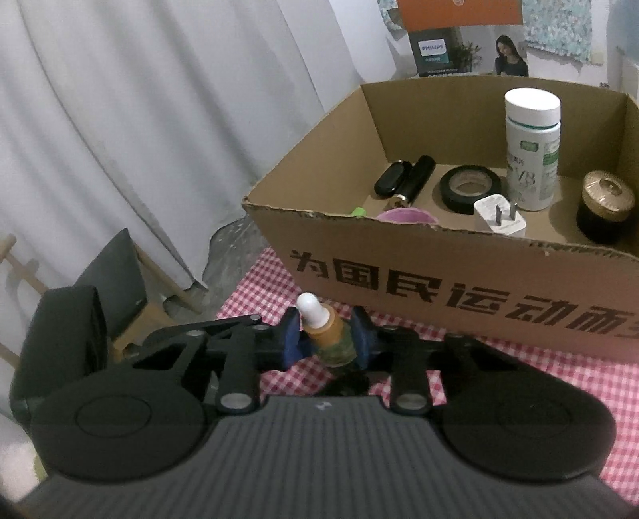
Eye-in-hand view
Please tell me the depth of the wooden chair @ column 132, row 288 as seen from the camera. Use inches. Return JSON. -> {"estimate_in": 21.3}
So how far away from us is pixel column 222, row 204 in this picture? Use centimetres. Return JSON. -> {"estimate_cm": 118.4}
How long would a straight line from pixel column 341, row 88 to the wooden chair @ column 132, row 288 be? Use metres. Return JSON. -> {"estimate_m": 1.240}
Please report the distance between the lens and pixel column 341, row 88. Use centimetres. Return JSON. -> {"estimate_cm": 130.0}
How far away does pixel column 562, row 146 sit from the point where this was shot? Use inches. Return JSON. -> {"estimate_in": 8.8}
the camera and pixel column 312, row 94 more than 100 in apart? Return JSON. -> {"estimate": false}
